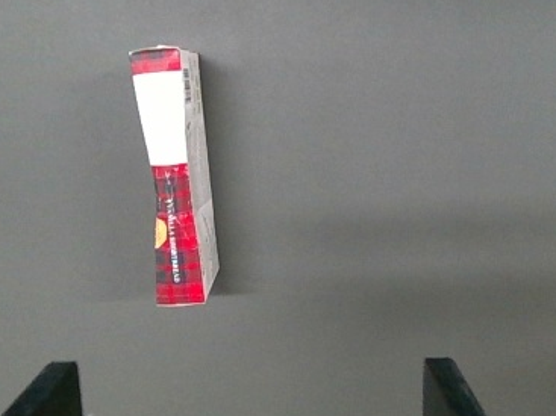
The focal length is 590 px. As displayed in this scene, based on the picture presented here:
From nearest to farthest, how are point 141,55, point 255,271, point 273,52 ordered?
point 141,55, point 273,52, point 255,271

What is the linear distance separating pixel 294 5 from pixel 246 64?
6.6 cm

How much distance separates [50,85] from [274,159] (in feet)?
0.685

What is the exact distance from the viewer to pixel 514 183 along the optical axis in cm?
53.1

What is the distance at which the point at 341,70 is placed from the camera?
0.510 m

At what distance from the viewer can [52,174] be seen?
0.537 metres

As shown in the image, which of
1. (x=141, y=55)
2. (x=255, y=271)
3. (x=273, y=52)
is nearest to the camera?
(x=141, y=55)

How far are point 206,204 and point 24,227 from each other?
6.70 inches

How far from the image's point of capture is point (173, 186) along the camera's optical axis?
0.489 meters

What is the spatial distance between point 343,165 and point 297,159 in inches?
1.64

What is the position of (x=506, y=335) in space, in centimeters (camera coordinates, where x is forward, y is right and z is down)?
(56.9, 22.1, 12.3)

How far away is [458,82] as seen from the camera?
510mm

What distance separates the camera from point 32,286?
1.848ft

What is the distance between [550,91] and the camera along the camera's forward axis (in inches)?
20.08

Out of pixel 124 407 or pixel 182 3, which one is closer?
pixel 182 3

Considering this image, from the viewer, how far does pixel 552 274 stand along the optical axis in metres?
0.552

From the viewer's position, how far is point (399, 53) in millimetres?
506

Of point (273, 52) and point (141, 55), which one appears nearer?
point (141, 55)

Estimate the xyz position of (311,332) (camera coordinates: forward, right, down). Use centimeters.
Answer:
(57.2, 3.2, 11.9)

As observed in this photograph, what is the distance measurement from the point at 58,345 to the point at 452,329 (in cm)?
38.6

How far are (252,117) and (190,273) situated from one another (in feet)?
0.481

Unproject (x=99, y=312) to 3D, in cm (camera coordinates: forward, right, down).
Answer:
(56.9, -17.0, 9.9)

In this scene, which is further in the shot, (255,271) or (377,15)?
(255,271)
